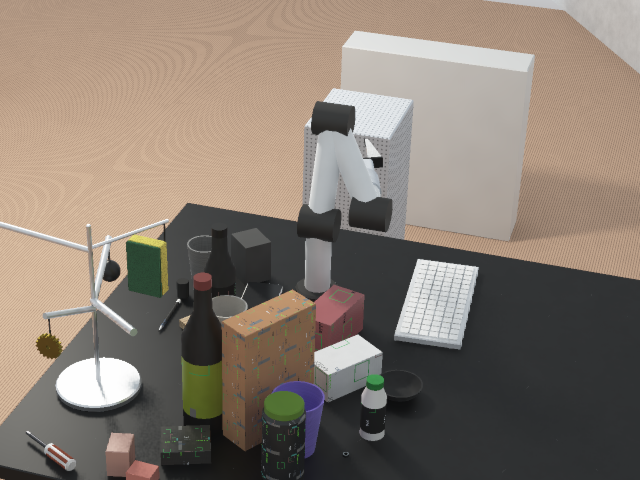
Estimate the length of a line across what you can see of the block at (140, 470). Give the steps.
Actual span ≈ 5.1 cm
Edge pixels: (127, 470), (158, 470)
Span in pixels = 158 − 127 = 31 px
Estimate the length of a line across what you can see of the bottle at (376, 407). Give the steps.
Actual span ≈ 4.1 cm
Edge pixels: (361, 406), (385, 408)
Span in pixels = √((385 − 361)² + (408 − 406)²) = 24 px
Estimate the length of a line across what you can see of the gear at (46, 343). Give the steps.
Actual span ≈ 4.6 cm
Edge pixels: (39, 336), (58, 355)
Span in pixels = √((58 − 39)² + (355 − 336)²) = 27 px
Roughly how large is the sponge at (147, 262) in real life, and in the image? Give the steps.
Actual span ≈ 10.5 cm
Edge pixels: (147, 237), (147, 294)
Span in pixels = 294 − 237 = 57 px
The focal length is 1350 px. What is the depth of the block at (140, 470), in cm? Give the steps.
Depth = focal length × actual span / span in pixels = 1350 × 5.1 / 31 = 222.1 cm
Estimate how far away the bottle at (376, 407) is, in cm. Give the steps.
Depth = focal length × actual span / span in pixels = 1350 × 4.1 / 24 = 230.6 cm
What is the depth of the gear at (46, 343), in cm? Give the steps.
Depth = focal length × actual span / span in pixels = 1350 × 4.6 / 27 = 230.0 cm
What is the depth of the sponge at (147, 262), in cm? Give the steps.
Depth = focal length × actual span / span in pixels = 1350 × 10.5 / 57 = 248.7 cm
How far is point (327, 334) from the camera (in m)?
2.514
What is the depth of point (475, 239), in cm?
460.4
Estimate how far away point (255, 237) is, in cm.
276.3
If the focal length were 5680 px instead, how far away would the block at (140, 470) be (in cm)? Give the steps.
Depth = focal length × actual span / span in pixels = 5680 × 5.1 / 31 = 934.5 cm
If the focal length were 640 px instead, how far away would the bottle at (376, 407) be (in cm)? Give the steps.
Depth = focal length × actual span / span in pixels = 640 × 4.1 / 24 = 109.3 cm
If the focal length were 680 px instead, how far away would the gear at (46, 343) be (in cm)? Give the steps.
Depth = focal length × actual span / span in pixels = 680 × 4.6 / 27 = 115.9 cm
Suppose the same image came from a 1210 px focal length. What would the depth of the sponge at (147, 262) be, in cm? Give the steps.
Depth = focal length × actual span / span in pixels = 1210 × 10.5 / 57 = 222.9 cm
